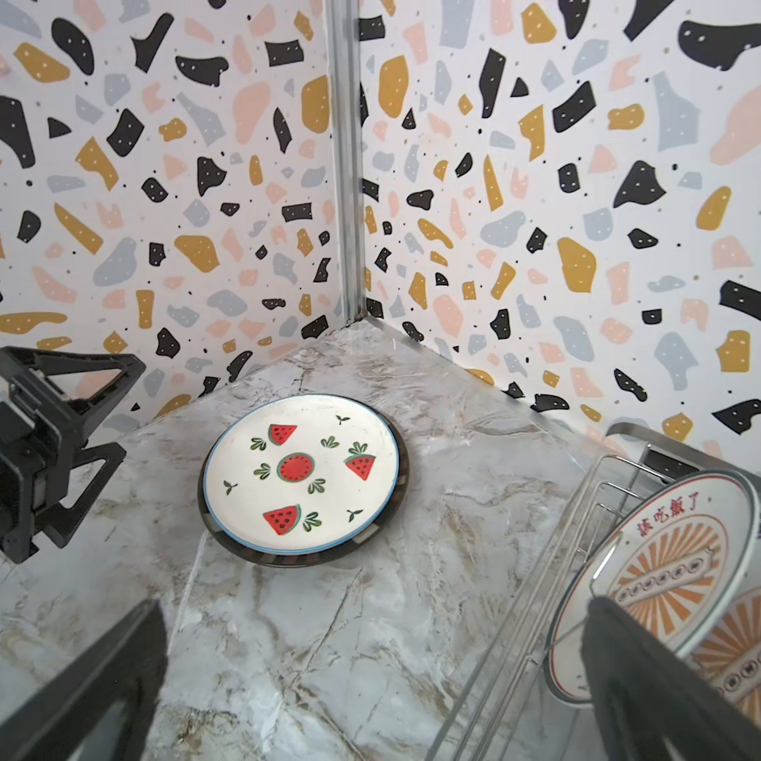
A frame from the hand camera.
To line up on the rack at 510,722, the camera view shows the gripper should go down.
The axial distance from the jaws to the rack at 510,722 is 108 mm.
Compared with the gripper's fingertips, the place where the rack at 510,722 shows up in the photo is lower.
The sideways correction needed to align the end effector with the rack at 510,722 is 100 mm to the right.
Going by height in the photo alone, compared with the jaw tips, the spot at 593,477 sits higher.
